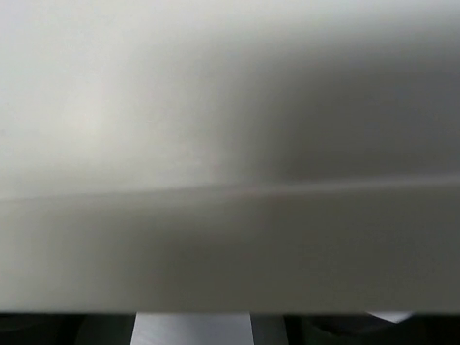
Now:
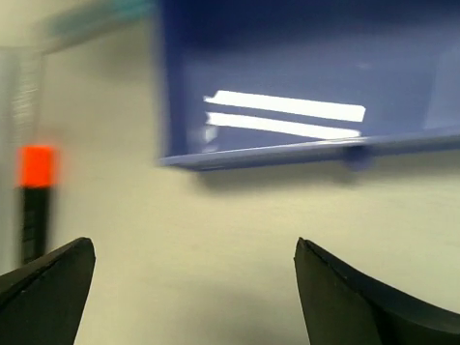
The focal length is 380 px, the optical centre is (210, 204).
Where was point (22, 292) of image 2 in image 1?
on the gripper
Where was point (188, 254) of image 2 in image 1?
out of view
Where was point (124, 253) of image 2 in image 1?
out of view
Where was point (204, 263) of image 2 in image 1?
out of view
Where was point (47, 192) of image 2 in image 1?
out of view
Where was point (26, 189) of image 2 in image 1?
out of view
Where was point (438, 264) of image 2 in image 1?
out of view
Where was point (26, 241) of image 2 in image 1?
out of view
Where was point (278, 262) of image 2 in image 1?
out of view
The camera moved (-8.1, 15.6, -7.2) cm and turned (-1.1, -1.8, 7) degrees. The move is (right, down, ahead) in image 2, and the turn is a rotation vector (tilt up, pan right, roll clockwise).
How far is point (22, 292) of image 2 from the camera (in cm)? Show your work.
In image 1: it moves with the camera, so can't triangulate
Estimated depth ≈ 9.3 cm
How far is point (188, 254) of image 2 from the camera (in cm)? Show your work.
In image 1: out of view, so can't triangulate
Estimated depth ≈ 28.7 cm
